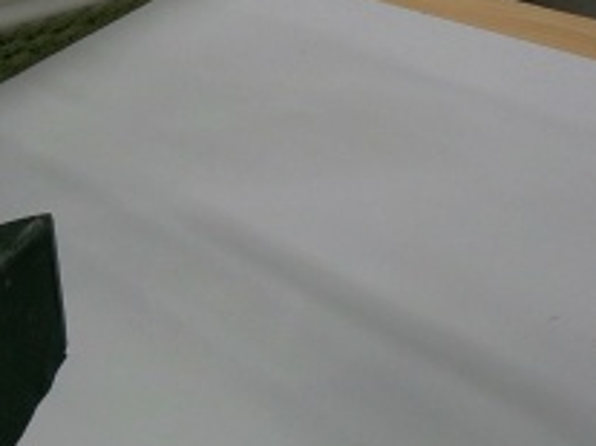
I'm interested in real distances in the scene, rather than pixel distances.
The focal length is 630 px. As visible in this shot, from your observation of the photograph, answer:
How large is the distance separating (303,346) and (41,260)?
0.665ft

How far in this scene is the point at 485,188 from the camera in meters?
0.343

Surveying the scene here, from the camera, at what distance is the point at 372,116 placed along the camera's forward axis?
0.395 m

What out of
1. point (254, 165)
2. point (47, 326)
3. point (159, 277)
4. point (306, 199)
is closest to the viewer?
point (47, 326)

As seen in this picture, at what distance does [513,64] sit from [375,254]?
7.84 inches

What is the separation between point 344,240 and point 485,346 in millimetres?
87

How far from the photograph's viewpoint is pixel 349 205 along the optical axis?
13.38 inches

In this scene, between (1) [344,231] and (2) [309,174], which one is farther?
(2) [309,174]

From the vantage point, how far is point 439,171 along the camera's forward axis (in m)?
0.355

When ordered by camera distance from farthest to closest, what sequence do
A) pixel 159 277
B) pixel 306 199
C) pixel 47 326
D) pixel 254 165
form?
pixel 254 165
pixel 306 199
pixel 159 277
pixel 47 326

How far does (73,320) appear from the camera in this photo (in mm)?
296

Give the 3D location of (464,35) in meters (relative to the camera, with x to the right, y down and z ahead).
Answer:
(0.122, -0.137, 0.457)

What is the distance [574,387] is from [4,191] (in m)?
0.317

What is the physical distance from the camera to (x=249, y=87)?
42.6 cm

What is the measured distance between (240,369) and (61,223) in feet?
0.467

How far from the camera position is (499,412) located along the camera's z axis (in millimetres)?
253

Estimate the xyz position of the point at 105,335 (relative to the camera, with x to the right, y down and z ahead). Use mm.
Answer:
(-89, 52, 289)

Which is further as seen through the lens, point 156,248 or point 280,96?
point 280,96

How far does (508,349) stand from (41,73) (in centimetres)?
37.5

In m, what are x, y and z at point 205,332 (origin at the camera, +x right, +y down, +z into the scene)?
(-0.042, 0.050, 0.287)

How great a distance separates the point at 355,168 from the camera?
1.185 feet

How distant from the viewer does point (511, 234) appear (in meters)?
0.319

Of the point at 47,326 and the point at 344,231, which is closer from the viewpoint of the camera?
the point at 47,326
